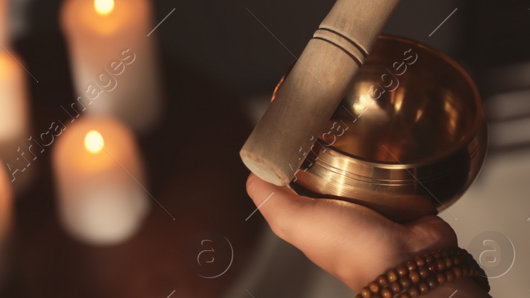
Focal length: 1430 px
To fit around the golden singing bowl at (401,134), the fingers should spread 0.11 metres.
The depth of the golden singing bowl at (401,134) is 0.76 metres.
